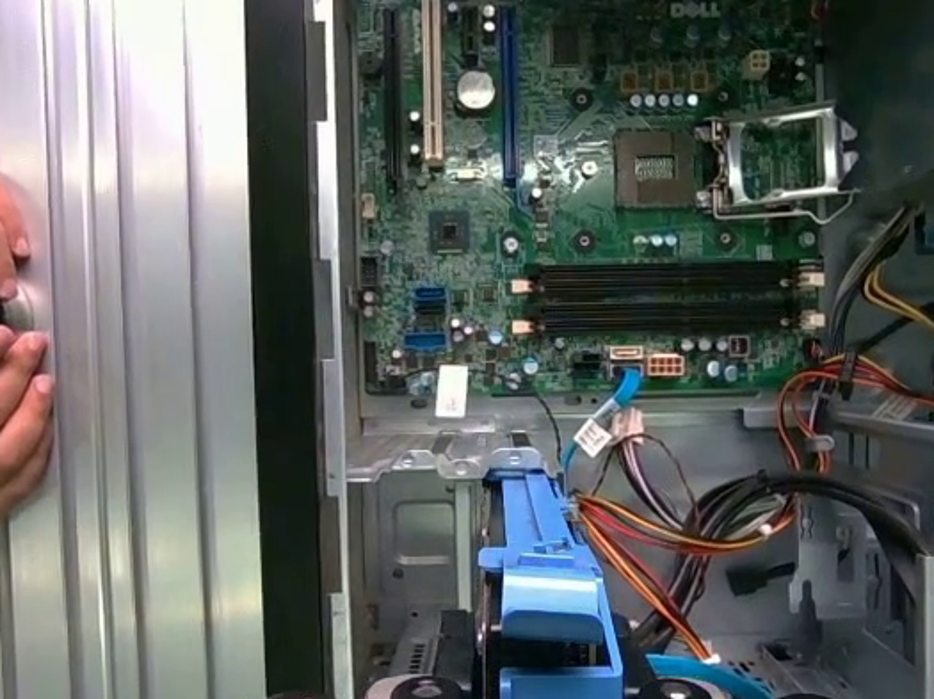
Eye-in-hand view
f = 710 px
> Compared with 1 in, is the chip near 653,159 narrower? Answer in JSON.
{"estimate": false}
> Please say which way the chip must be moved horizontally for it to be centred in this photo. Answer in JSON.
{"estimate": "left"}
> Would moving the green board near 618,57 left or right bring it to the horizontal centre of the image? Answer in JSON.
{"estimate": "left"}
